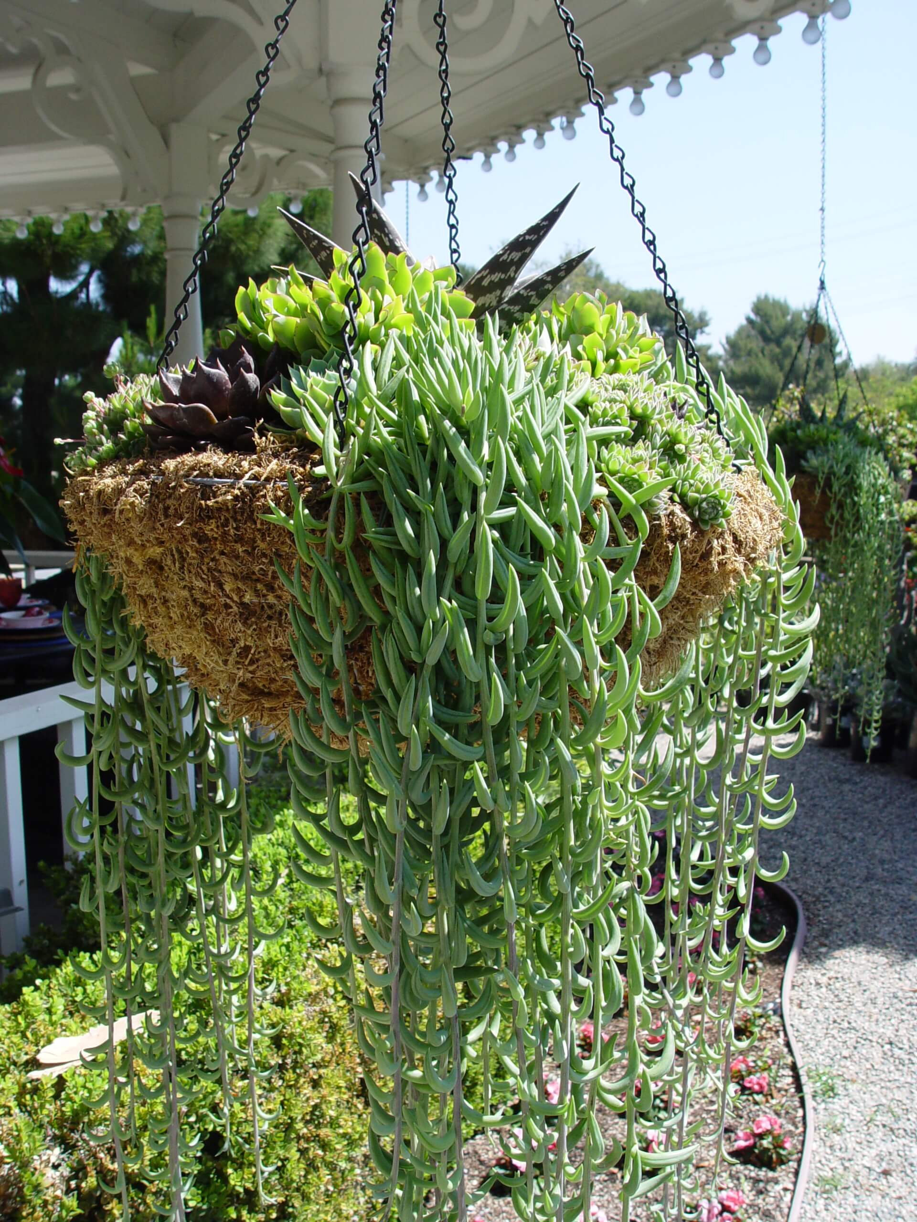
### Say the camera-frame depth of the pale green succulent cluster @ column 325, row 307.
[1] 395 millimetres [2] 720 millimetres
[2]

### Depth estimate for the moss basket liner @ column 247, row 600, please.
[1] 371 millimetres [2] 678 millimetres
[2]

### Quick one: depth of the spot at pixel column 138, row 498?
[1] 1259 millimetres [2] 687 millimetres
[2]

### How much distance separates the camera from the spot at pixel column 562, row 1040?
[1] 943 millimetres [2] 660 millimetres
[2]

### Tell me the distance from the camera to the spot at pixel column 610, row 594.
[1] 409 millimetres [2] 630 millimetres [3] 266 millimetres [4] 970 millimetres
[2]

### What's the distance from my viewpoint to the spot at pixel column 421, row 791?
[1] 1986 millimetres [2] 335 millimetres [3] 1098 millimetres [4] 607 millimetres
[4]

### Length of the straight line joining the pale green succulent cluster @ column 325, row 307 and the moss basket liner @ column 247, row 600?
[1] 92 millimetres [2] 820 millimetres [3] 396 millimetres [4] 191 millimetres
[4]

